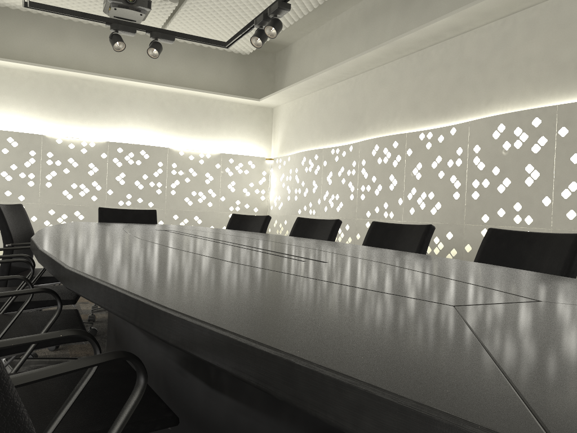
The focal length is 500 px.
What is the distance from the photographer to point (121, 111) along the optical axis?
204 inches

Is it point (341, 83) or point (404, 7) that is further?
point (341, 83)

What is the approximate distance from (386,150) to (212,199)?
223cm

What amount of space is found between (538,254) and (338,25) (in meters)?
3.70

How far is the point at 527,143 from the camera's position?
2763 millimetres

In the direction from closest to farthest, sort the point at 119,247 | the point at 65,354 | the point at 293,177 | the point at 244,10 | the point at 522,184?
the point at 119,247 → the point at 65,354 → the point at 522,184 → the point at 244,10 → the point at 293,177

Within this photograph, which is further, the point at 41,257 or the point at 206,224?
the point at 206,224

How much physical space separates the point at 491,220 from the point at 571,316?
98.2 inches

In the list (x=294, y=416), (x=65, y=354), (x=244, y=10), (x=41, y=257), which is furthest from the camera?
(x=244, y=10)

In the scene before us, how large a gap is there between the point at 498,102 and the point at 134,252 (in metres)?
2.57

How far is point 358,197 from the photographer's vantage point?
13.8ft

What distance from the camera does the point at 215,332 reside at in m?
0.49

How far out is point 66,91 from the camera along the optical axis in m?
4.94

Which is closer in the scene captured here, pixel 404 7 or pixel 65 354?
pixel 65 354

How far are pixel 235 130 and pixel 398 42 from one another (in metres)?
2.62

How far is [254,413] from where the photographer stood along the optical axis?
95 cm

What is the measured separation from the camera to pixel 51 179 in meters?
4.77

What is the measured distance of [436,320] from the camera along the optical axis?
1.89 feet

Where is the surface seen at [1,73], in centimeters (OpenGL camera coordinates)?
(-269, 134, -469)

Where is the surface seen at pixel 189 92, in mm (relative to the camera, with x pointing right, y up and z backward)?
(-1062, 1328, -5366)

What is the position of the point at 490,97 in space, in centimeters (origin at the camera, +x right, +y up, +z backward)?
(125, 74, -310)

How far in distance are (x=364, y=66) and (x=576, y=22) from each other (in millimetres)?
1778

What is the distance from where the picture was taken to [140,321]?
633mm
